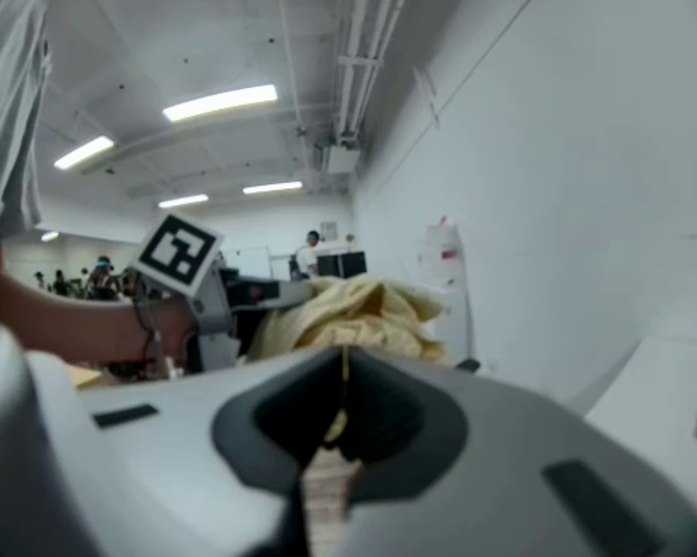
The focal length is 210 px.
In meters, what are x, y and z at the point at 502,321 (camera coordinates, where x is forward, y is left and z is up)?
(1.118, -0.917, -0.286)

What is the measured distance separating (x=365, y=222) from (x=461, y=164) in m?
3.105

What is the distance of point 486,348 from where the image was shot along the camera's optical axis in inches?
50.28

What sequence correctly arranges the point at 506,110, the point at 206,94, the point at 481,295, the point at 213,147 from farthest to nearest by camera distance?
the point at 213,147, the point at 206,94, the point at 481,295, the point at 506,110

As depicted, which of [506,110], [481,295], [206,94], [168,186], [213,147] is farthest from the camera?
[168,186]

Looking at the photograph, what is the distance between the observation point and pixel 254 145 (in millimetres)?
3220

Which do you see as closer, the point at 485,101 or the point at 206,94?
the point at 485,101

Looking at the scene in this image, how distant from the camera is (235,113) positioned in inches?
89.51

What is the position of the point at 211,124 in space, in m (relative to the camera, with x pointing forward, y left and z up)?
(2.354, 2.138, 2.295)

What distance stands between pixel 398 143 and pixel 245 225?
445.0cm

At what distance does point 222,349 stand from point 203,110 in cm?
252.1

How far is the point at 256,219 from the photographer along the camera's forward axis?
5042mm

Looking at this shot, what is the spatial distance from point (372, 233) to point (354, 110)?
2220mm

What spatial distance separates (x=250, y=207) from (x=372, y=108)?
3.897 m

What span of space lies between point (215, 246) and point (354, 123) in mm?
2646

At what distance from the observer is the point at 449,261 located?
142.3 centimetres

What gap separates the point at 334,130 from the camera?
8.600 ft

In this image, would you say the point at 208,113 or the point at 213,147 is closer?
the point at 208,113

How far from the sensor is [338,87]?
190.5 centimetres

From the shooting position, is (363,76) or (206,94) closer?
(363,76)

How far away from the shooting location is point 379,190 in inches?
117.27

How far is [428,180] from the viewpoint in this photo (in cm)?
164.0

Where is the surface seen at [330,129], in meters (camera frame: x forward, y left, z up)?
(2.817, 0.287, 2.360)
